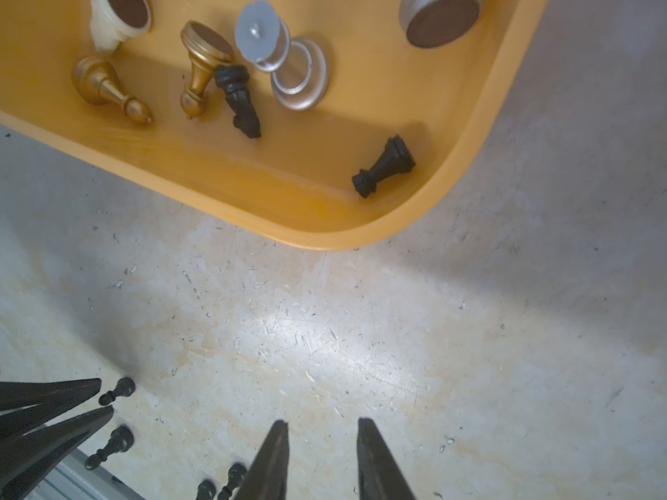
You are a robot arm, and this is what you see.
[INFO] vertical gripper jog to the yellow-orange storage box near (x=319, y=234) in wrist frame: 2 inches up
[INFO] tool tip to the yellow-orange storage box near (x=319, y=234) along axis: 1 inch
